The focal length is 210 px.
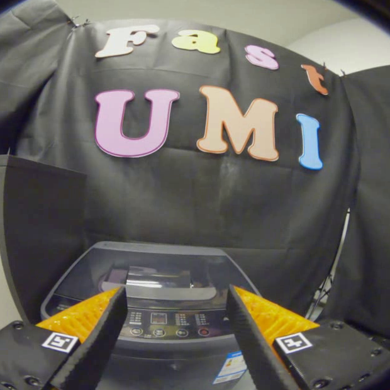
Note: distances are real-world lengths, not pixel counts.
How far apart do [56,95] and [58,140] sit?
180 mm

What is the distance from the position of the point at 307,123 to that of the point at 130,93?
20.27 inches

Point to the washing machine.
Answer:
(160, 329)

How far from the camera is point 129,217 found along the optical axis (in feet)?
1.55

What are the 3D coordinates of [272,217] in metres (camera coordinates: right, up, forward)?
(0.205, -0.064, 0.518)

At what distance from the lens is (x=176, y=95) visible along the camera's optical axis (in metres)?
0.48

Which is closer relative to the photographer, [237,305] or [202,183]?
[237,305]

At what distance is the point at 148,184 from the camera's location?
48.0cm

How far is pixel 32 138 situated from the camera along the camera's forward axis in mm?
436

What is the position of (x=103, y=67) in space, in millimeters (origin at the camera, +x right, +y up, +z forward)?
(-262, 451, 462)

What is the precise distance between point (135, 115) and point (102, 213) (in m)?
0.29

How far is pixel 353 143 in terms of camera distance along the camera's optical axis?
522 millimetres

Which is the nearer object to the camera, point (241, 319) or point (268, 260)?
point (241, 319)

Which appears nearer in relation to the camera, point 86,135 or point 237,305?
point 237,305

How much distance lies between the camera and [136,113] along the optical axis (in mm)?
475

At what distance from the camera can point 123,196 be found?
471 mm

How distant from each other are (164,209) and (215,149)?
0.674 feet

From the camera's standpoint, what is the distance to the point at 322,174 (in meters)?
0.53
